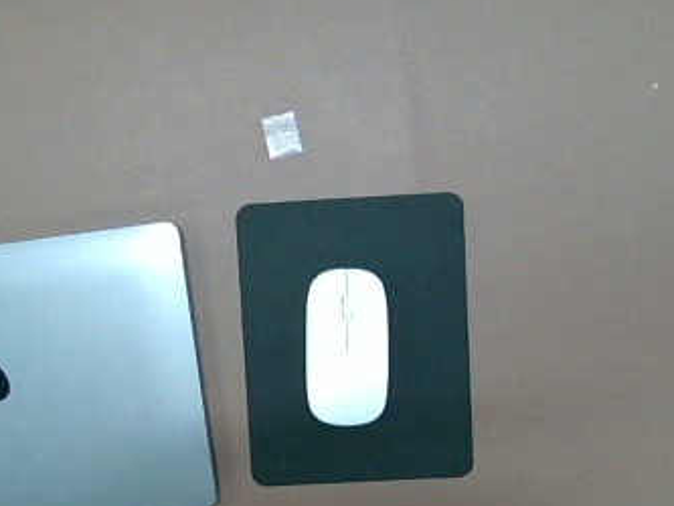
Query: What's the spatial distance between the spot at pixel (x=658, y=502) and the small scrap located at (x=280, y=132), in cm? Answer in JSON.
Result: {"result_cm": 38.5}
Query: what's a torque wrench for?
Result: It tightens bolts or nuts to a set torque.
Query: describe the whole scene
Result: A brownish surface is seen from above, with a dark rounded pad near the middle and a white mouse resting on it. Part of a closed silver laptop-like device comes in from the left edge. A small shiny silvery piece lies above the pad.
Query: From the camera, how far is the spot at pixel (x=658, y=502), in cm? Answer in JSON.
Result: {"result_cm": 57.3}
Query: camera to the spot at pixel (x=504, y=126) distance pls
Measure in cm. Answer in JSON.
Result: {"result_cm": 57.0}
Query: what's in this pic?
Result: A computer mouse on a dark pad, with part of a silver laptop-like device and a small shiny square on a brownish surface.
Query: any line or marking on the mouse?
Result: Yes, a thin line runs down the middle of its upper half, past the scroll wheel.
Query: Find the depth of the small scrap located at (x=280, y=132). Measure in cm. Answer in JSON.
Result: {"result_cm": 56.4}
